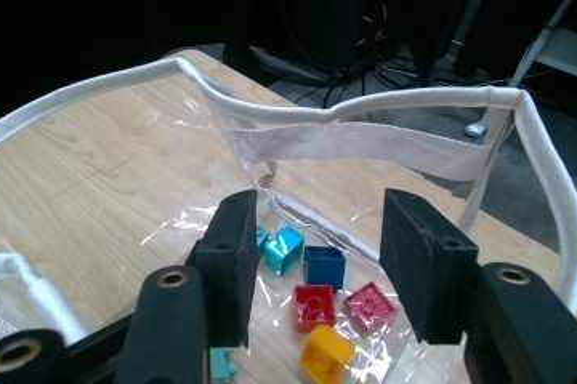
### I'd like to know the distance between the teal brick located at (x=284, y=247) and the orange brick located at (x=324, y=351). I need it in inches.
3.7 inches

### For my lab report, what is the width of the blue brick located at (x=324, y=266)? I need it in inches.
1.3 inches

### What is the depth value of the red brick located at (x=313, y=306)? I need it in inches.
11.2 inches

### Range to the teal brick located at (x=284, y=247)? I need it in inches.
12.0 inches

